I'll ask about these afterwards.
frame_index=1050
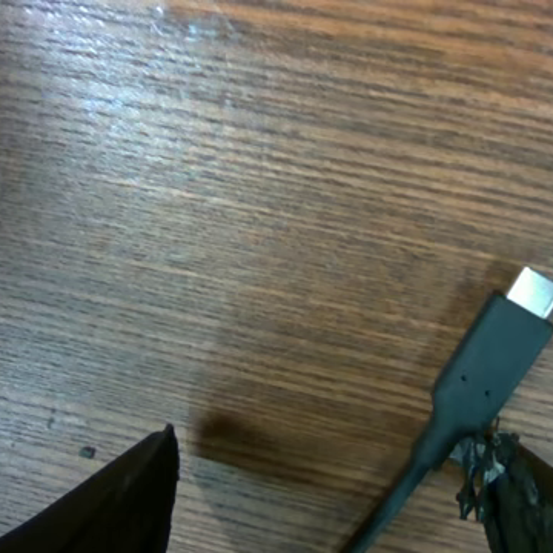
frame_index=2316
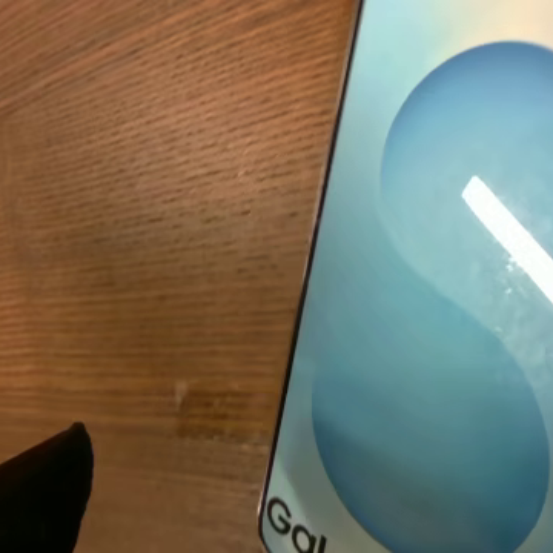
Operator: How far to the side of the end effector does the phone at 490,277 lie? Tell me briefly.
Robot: 3.0 cm right.
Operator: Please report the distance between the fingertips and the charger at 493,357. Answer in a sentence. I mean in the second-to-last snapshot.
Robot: Distance is 3.6 cm.
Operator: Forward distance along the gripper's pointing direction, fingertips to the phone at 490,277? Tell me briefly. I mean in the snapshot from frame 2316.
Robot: 1.3 cm or so.
